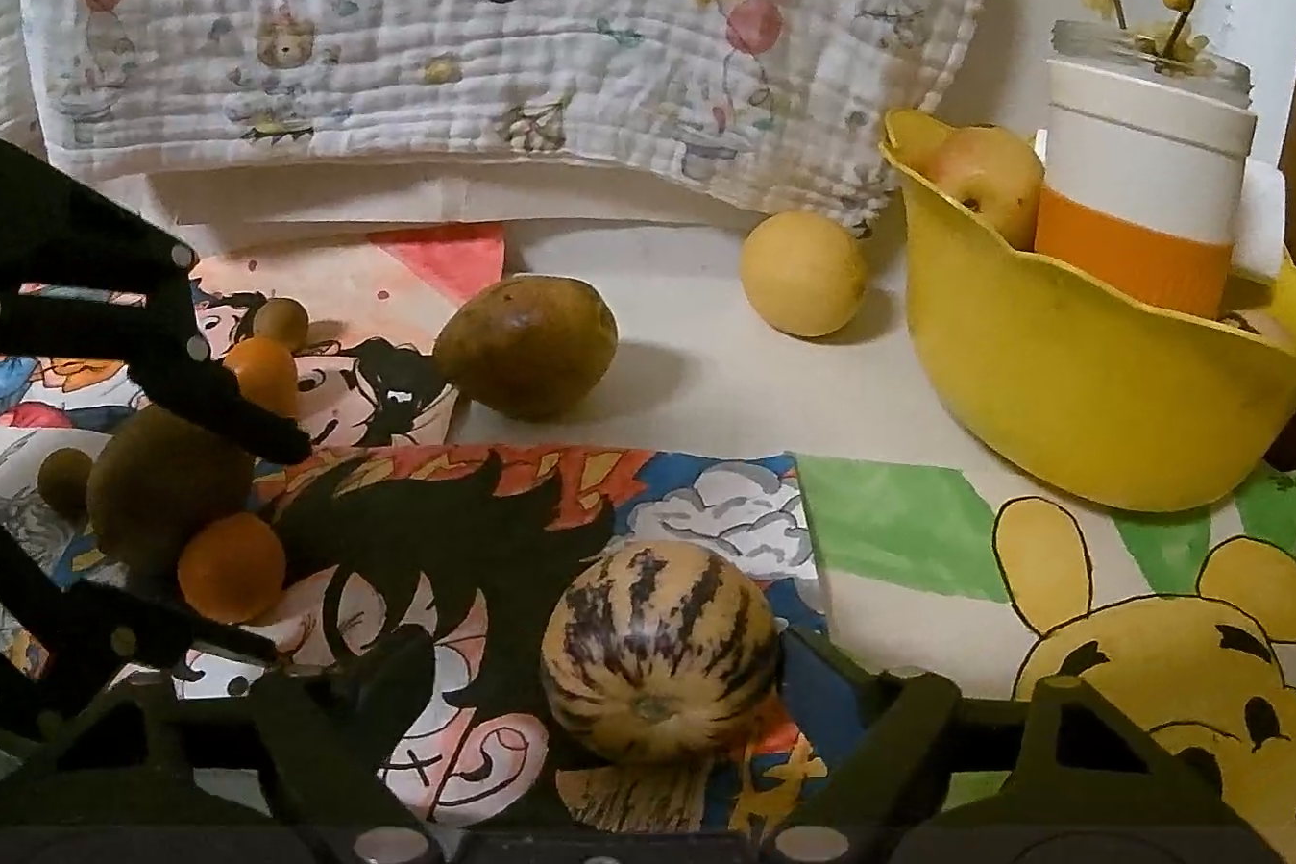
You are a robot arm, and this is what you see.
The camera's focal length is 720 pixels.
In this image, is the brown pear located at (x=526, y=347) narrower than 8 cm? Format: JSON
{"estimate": true}

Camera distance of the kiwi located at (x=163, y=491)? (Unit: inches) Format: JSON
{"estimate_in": 7.3}

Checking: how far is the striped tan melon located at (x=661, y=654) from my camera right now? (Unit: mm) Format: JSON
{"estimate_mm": 139}

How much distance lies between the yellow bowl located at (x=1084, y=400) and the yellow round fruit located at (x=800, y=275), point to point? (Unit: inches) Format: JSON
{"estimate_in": 5.5}

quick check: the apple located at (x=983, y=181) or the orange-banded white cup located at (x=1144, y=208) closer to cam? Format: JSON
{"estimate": "orange-banded white cup"}

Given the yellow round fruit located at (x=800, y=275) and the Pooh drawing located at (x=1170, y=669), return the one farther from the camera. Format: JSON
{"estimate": "yellow round fruit"}

